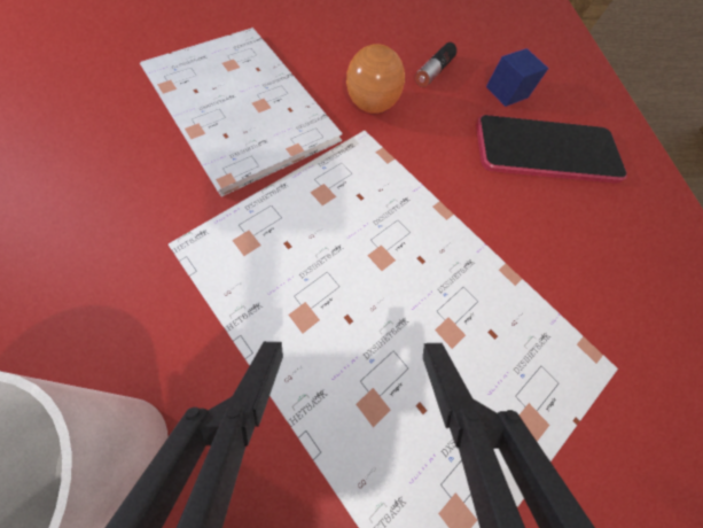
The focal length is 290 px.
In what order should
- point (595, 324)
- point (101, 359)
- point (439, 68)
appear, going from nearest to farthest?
point (101, 359), point (595, 324), point (439, 68)

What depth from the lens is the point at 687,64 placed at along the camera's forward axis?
5.676ft

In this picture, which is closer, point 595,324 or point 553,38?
point 595,324

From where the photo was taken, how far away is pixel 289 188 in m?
0.26

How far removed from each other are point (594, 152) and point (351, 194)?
0.26 meters

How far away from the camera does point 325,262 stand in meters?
0.24

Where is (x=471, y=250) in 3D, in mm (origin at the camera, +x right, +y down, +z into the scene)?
(104, -12, 250)

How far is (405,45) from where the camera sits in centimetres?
35.3

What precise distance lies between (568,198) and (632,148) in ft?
0.38

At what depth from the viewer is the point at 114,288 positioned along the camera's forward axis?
218 millimetres

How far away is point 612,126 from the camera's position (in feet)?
1.06

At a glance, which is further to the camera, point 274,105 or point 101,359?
point 274,105

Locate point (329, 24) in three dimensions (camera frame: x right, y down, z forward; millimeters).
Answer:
(-28, -297, 358)

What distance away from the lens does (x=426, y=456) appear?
0.19 metres

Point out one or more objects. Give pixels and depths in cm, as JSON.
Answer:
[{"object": "block", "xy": [516, 77], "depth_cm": 29.7}, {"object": "ball", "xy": [375, 78], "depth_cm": 25.8}, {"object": "book", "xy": [240, 108], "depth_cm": 28.2}, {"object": "cup", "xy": [90, 450], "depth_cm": 11.3}, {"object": "battery", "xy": [436, 64], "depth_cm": 31.6}, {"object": "phone", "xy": [548, 149], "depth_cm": 29.1}]

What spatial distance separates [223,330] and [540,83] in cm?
43.4

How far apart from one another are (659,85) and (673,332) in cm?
230.9

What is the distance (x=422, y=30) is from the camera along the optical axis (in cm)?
36.7
